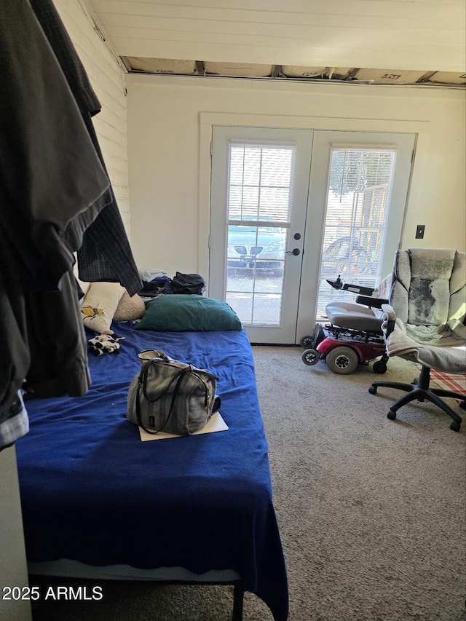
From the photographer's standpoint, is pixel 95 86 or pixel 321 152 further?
pixel 321 152

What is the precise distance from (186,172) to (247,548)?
304 centimetres

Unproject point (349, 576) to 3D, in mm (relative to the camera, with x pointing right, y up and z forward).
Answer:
(436, -1000, 1353)

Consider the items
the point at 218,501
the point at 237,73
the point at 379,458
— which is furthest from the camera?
the point at 237,73

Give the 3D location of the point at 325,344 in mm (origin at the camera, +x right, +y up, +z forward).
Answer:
(806, -300, 3154)

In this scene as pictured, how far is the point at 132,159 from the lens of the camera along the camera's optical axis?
10.8 feet

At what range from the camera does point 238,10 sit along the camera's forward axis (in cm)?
211

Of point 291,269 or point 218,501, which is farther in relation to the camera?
point 291,269

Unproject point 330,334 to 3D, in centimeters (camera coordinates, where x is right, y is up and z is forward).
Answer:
(89, -22, 329)

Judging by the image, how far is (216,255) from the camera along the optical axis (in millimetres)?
3449

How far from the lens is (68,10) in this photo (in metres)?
1.91

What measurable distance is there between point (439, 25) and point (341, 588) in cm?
304

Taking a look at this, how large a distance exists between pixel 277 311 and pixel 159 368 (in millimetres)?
2411

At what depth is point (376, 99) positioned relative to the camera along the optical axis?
10.5ft

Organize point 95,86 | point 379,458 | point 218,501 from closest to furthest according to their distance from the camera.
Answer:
point 218,501, point 379,458, point 95,86

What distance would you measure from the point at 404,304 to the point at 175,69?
106 inches

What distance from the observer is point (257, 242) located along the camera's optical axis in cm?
342

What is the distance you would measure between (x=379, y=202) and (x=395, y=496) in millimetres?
2581

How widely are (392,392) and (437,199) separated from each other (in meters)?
1.94

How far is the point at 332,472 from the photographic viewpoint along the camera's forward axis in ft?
6.21

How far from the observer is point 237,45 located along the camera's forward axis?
2.50 m

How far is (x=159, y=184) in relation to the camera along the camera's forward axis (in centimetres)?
334

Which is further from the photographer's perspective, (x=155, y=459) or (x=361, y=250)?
(x=361, y=250)
